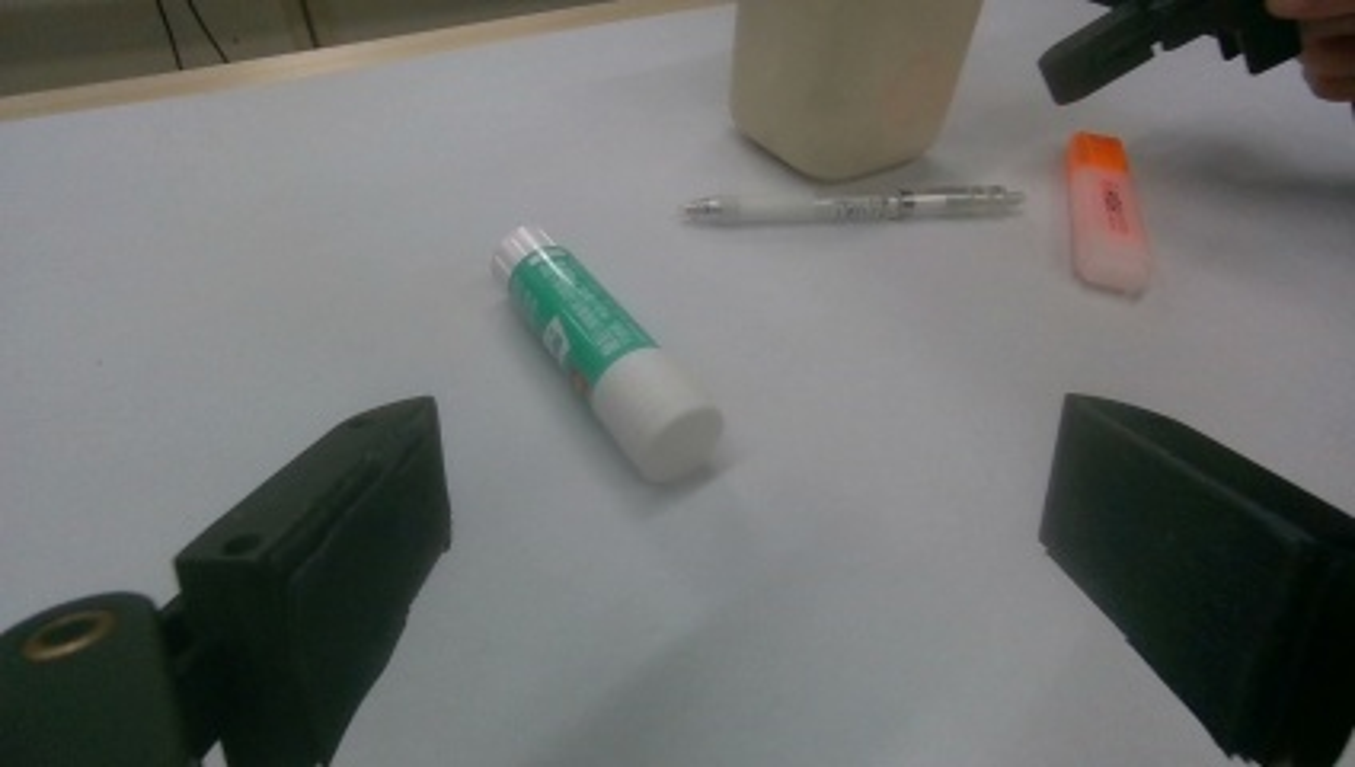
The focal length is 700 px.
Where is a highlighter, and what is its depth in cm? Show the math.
Location: (1113, 257)
Edge pixels: (1071, 217), (1138, 211)
Size in the image = √((1138 − 1071)² + (217 − 211)²) = 67 px
Real size ≈ 2.6 cm
Depth = focal length × real size / size in the image = 700 × 2.6 / 67 = 27.2 cm
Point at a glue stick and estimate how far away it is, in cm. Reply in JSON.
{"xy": [656, 410], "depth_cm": 17.3}
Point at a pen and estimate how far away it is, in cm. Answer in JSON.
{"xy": [944, 199], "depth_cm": 28.8}
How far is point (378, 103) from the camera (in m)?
0.340
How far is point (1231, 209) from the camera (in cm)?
31.2
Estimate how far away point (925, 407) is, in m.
0.212
